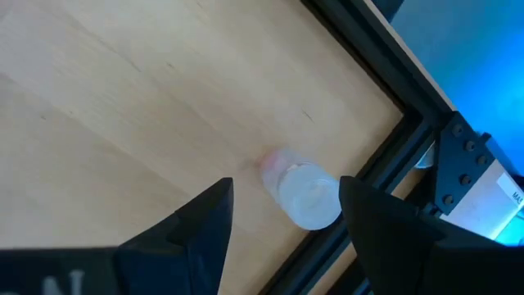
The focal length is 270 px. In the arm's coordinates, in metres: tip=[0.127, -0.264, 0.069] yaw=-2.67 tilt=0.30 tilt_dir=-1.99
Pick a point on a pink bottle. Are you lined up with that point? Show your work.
Pink bottle: at (304, 190)
Where the gripper would land: (247, 155)
Gap right in the picture ~ 0.020 m
Gap up in the picture ~ -0.008 m
Picture right, in the arm's axes = (cos(yaw), sin(yaw)) = (cos(-2.67), sin(-2.67)) = (-0.891, -0.454)
Picture up, in the arm's axes = (-sin(yaw), cos(yaw)) = (0.454, -0.891)
Move = gap right * picture right + gap up * picture up = 0.020 * (-0.891, -0.454) + (-0.008) * (0.454, -0.891) = (-0.021, -0.002) m
Target = tip + move = (0.127, -0.264) + (-0.021, -0.002) = (0.106, -0.266) m
Distance to move = sqrt((-0.021)**2 + (-0.002)**2) = 0.021 m
Lined up (within 0.02 m)? 0.021 >= 0.02, so no
